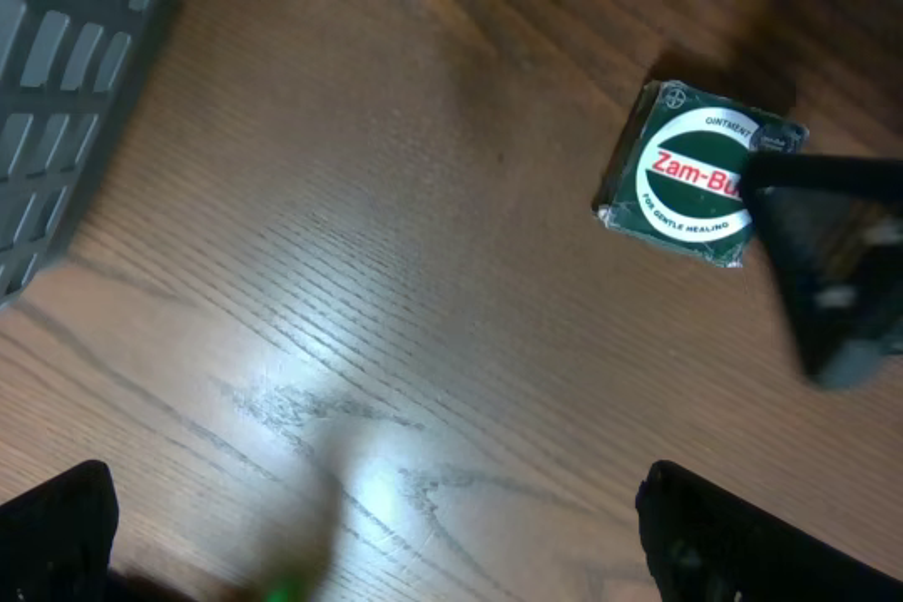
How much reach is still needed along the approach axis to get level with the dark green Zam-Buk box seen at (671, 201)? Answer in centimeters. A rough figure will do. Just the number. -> 16
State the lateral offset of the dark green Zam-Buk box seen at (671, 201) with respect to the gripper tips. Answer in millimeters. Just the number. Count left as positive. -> -129
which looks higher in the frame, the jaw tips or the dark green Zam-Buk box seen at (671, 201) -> the dark green Zam-Buk box seen at (671, 201)
